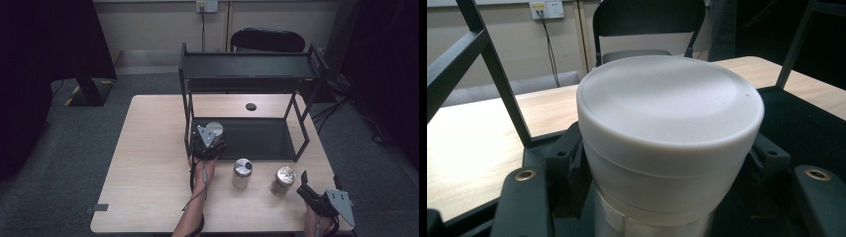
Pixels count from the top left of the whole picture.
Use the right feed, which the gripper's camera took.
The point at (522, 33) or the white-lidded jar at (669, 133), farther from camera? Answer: The point at (522, 33).
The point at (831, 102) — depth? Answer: 0.400 m.
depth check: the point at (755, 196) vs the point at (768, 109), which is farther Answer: The point at (768, 109).
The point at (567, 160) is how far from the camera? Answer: 0.071 m.
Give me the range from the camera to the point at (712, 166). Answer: 0.057 m.
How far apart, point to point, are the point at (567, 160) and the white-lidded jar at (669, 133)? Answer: 0.037 m.
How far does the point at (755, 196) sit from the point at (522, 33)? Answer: 1.404 m.
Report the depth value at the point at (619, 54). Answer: 1.181 m.
